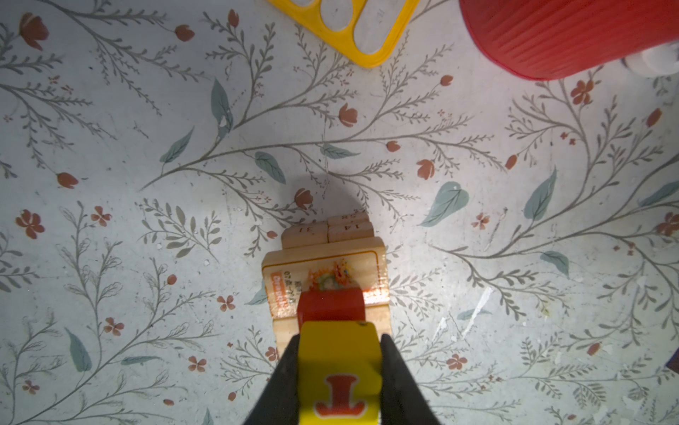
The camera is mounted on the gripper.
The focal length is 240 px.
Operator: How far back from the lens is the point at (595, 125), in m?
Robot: Depth: 0.142 metres.
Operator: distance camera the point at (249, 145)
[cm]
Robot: 14.3 centimetres.
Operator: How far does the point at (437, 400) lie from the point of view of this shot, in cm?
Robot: 18.7 centimetres or so.
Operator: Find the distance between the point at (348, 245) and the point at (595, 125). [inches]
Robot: They're about 6.4 inches apart.
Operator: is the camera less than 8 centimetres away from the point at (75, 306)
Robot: No
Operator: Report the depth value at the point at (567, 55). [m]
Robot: The camera is 0.107 metres from the point at (567, 55).
